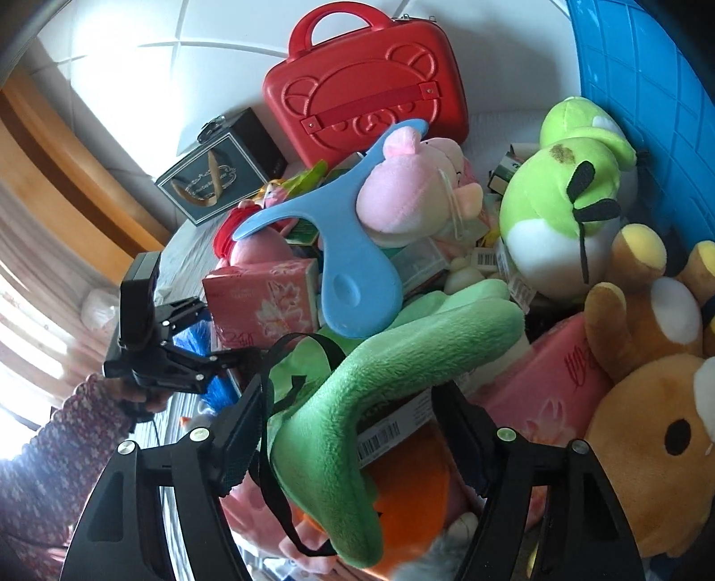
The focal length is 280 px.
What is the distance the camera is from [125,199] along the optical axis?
572 mm

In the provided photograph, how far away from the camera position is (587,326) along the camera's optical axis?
4.13 inches

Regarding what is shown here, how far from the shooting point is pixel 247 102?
1.467 feet

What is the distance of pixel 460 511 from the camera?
11.2 centimetres

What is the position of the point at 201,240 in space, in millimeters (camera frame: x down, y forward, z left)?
(-154, 574, 357)

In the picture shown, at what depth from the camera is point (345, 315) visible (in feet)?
0.539

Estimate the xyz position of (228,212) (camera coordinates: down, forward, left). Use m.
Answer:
(-0.219, 0.582, 0.294)

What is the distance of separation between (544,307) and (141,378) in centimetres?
34.4

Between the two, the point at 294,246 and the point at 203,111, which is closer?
the point at 294,246

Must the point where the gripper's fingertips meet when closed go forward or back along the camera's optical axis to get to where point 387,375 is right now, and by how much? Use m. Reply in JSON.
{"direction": "back", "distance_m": 0.050}

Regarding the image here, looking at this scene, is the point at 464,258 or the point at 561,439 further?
the point at 464,258

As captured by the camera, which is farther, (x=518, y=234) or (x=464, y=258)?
(x=464, y=258)

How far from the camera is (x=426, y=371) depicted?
0.078m

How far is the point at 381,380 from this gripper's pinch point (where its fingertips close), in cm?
5.2

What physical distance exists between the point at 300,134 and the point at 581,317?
43.2 cm

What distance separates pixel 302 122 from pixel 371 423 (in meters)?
0.412

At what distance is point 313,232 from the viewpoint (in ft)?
1.057

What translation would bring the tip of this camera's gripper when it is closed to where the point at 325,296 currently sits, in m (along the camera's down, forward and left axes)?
(-0.042, 0.047, 0.018)

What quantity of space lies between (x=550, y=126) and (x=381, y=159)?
0.171m

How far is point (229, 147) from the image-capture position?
441mm

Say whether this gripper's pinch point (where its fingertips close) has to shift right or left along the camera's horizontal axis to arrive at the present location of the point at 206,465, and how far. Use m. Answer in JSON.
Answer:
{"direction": "left", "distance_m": 0.043}

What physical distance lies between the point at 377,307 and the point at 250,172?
493 millimetres

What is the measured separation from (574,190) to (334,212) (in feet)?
0.599

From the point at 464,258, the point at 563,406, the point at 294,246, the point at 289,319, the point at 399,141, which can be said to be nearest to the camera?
the point at 563,406

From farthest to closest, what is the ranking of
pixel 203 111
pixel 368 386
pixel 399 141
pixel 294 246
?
pixel 203 111 → pixel 294 246 → pixel 399 141 → pixel 368 386

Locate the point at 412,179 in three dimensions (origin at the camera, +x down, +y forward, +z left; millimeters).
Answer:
(-89, 177, -42)

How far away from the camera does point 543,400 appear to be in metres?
0.105
